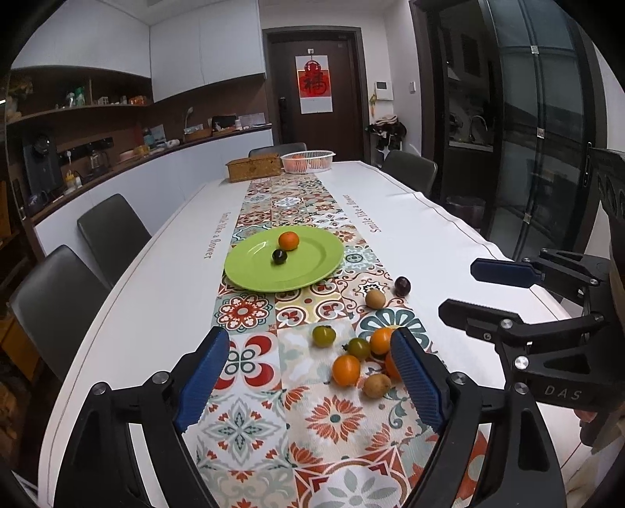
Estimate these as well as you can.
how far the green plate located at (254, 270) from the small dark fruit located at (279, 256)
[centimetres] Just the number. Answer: 5.3
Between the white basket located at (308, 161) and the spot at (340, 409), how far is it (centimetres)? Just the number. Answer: 102.1
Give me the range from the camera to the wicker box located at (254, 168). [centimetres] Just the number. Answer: 105.8
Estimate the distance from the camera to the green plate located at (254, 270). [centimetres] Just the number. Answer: 43.1
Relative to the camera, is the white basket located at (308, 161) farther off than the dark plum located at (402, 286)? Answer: yep
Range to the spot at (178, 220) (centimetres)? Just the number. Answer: 73.7
